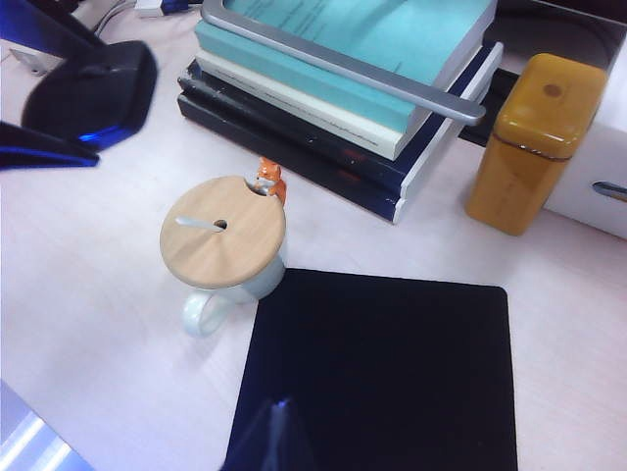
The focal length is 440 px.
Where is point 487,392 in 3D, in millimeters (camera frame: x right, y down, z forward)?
(136, 128, 363)

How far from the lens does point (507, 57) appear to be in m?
0.536

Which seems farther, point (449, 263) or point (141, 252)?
point (141, 252)

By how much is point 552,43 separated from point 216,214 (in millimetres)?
448

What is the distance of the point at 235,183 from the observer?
38.6 centimetres

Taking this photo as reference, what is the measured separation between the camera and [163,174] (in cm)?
50.5

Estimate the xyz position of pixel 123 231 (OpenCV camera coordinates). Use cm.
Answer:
(-20.6, -0.3, 47.2)

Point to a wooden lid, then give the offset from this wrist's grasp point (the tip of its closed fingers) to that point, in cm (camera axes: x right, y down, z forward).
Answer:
(223, 231), offset (-6.9, -4.0, 26.8)

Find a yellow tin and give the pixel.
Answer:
[534,142]

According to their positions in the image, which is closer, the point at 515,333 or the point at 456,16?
the point at 515,333

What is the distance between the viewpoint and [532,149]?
0.331 m

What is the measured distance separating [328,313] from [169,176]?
243 millimetres

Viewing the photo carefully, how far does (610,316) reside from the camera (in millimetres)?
384

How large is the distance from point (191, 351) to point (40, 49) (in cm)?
26.2

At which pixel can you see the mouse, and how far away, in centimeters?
[96,90], 21.9 centimeters

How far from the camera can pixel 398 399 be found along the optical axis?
36.6 cm

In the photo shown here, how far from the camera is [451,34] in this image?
42.4 cm

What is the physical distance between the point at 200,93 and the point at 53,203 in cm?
20.4

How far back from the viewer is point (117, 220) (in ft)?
1.574

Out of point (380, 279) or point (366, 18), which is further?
point (366, 18)
